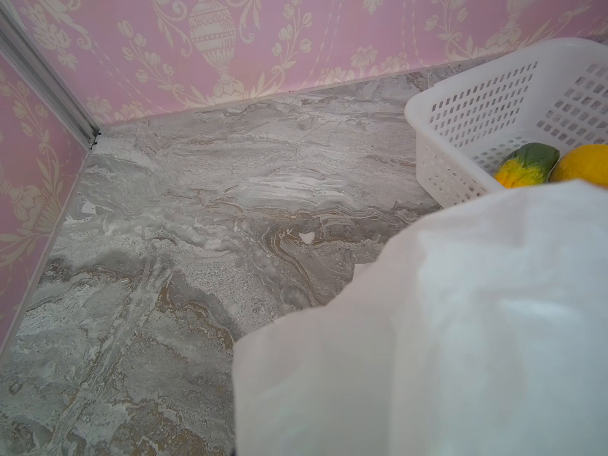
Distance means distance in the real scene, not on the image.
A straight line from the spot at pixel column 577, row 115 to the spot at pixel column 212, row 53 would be 56.0 cm long.
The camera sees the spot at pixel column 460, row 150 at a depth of 39.9 cm.
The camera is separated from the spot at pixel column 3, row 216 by 34.3 cm.
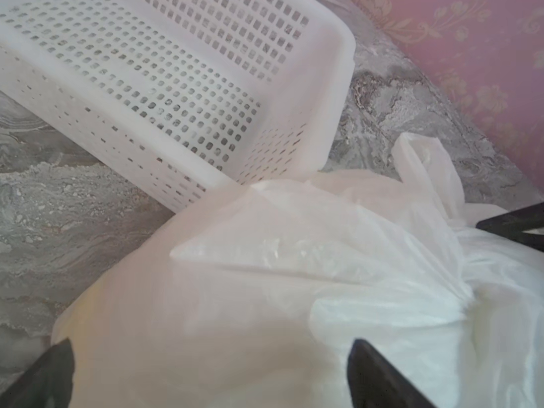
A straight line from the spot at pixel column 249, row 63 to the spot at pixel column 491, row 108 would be 51.1 cm long.
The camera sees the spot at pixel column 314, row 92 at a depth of 28.8 cm.
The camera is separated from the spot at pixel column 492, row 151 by 62.0 cm.
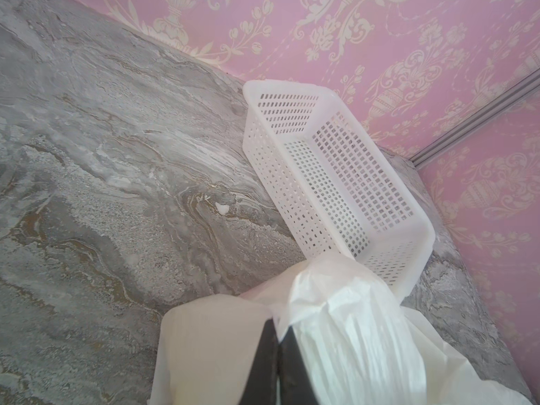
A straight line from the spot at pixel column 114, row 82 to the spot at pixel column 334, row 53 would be 44.6 cm long.
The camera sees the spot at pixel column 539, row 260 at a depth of 58.3 cm.
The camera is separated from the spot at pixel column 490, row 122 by 71.0 cm.
